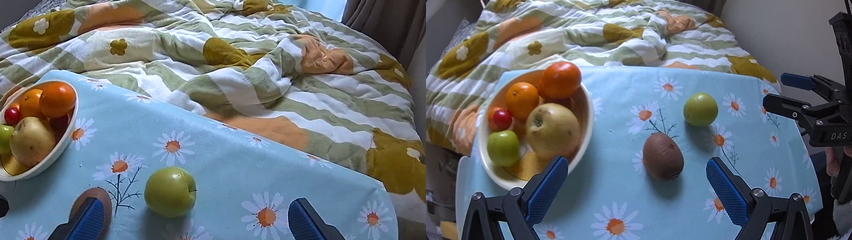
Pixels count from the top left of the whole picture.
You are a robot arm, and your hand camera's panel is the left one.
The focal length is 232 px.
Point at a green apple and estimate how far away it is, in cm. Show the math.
Pixel: (170, 191)
Endpoints: (166, 217), (175, 166)
Size in pixels = √((175 - 166)² + (217 - 166)²) = 52 px
Actual size ≈ 5.4 cm
Depth = focal length · actual size / size in pixels = 232 · 5.4 / 52 = 24.1 cm
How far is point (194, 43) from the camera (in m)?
0.69
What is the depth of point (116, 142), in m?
0.31
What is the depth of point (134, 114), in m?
0.34
